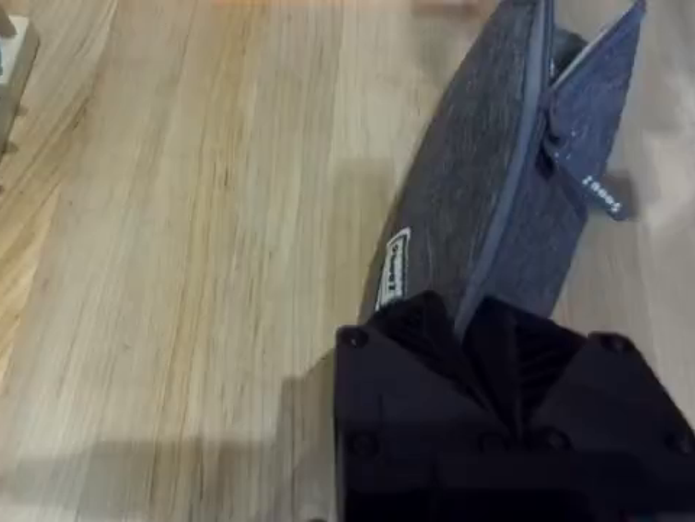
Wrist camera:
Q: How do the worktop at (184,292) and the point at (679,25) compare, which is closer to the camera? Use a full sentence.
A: Out of the worktop at (184,292) and the point at (679,25), closest to the camera is the worktop at (184,292).
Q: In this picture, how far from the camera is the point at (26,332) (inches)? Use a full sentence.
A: The camera sees the point at (26,332) at a depth of 9.3in.
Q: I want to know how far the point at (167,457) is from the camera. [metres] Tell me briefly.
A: The camera is separated from the point at (167,457) by 0.229m.
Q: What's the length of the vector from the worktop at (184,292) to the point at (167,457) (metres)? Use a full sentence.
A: Measured in 3D, the distance from the worktop at (184,292) to the point at (167,457) is 0.077m.
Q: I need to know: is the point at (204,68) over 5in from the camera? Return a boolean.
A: true
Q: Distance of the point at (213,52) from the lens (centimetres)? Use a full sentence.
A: From the viewpoint of this photo, the point at (213,52) is 31.2cm away.
